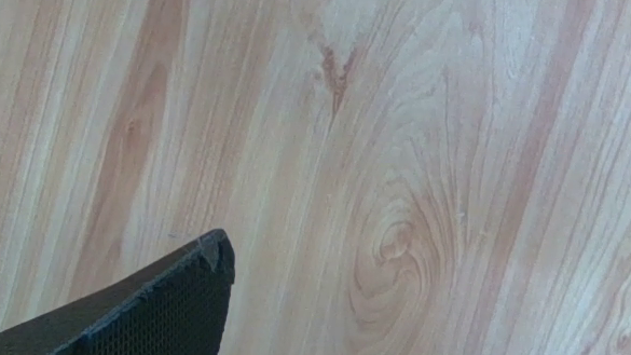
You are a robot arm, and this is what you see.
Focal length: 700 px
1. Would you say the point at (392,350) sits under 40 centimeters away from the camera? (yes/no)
yes
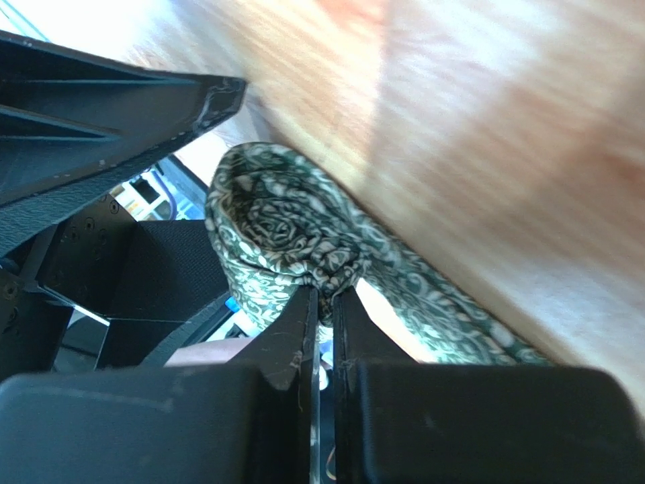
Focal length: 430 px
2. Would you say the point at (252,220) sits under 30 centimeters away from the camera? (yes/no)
yes
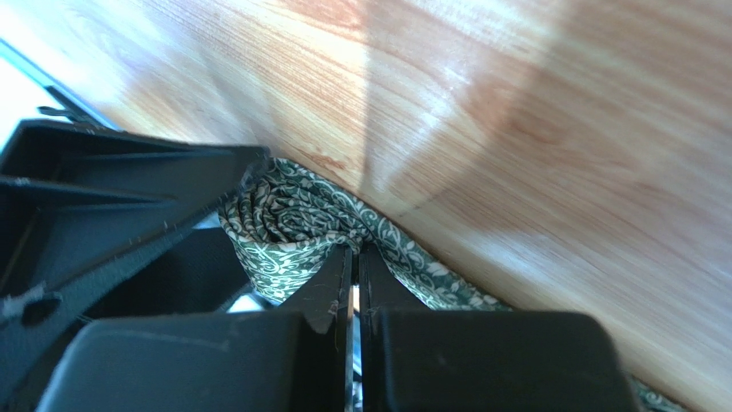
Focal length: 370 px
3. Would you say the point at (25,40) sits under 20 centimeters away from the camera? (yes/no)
no
